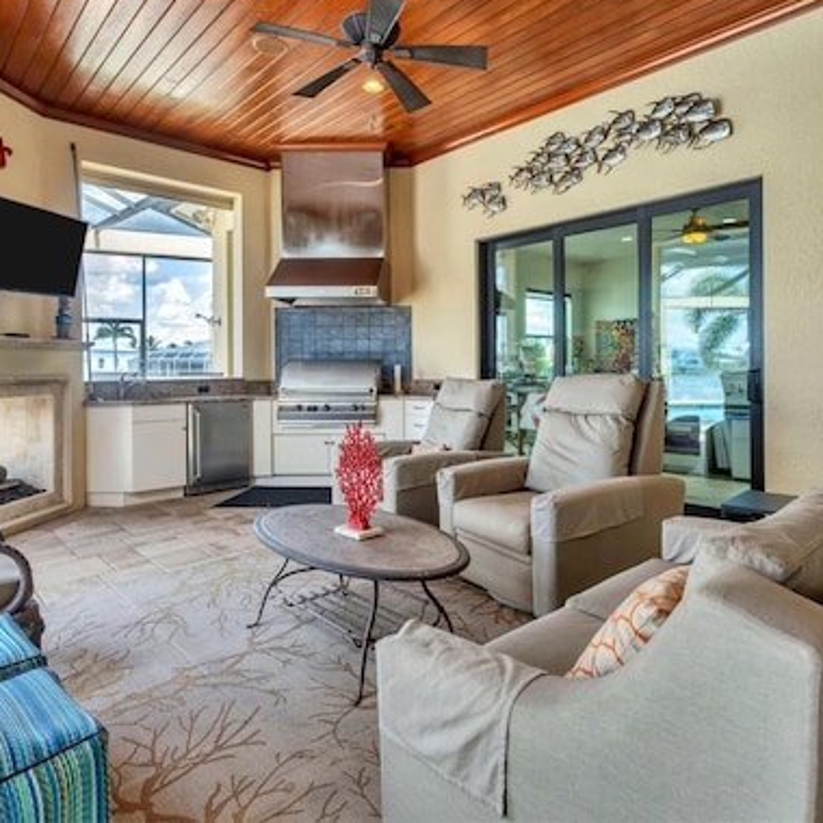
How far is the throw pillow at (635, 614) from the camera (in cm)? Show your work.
Edges: (679, 565), (589, 678)
Actual span ≈ 25.4 cm
Span in pixels = √((679 - 589)² + (678 - 565)²) = 144 px
Focal length ≈ 620 px
Distance from the camera = focal length × actual span / span in pixels = 620 × 25.4 / 144 = 109.4 cm
